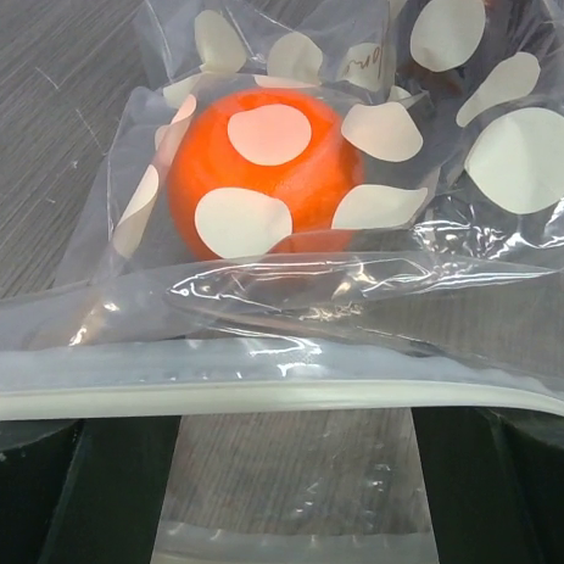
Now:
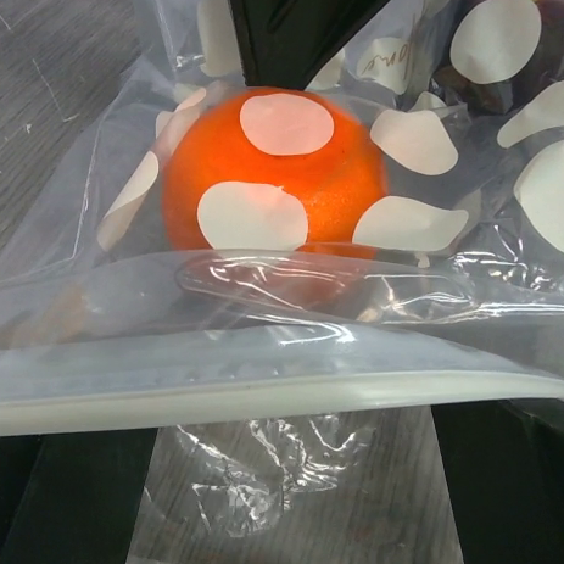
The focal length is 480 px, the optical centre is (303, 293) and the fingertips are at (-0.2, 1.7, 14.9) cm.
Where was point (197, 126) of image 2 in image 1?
[190, 139]
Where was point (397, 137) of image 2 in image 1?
[368, 130]
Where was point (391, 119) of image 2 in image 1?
[362, 115]
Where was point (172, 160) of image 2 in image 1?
[170, 171]
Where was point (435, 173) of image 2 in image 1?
[402, 159]
